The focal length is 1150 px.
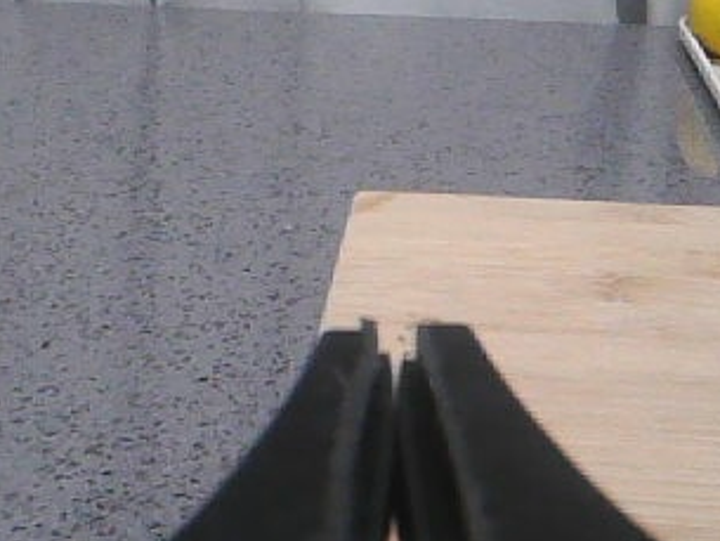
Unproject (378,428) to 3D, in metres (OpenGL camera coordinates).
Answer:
(0.002, -0.015, -0.110)

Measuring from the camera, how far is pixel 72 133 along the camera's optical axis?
48.8cm

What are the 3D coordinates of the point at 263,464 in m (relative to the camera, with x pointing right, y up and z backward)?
(-0.007, -0.015, -0.092)

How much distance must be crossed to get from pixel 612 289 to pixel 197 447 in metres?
0.124

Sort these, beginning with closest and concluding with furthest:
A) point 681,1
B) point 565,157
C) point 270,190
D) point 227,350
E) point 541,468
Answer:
1. point 541,468
2. point 227,350
3. point 270,190
4. point 565,157
5. point 681,1

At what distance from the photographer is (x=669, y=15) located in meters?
0.677

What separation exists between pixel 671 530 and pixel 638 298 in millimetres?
96

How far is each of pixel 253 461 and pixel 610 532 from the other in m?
0.028

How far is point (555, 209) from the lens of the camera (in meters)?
0.379

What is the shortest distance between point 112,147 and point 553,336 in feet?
0.780

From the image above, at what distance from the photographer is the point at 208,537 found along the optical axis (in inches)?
3.15

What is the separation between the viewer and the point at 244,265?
1.231ft

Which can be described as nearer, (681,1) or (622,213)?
(622,213)

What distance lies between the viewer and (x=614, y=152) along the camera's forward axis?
0.476 meters

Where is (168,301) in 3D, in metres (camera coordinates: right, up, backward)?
(-0.057, -0.009, -0.353)

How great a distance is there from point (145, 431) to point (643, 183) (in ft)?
0.767

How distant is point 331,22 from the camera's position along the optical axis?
0.664 m

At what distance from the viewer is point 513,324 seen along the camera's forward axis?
0.309m

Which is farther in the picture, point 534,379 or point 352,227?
point 352,227

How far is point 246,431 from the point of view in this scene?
11.53 inches

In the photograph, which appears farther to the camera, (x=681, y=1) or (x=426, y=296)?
(x=681, y=1)

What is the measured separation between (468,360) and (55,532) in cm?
17.2

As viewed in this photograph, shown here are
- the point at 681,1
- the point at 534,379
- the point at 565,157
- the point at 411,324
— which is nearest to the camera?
the point at 534,379
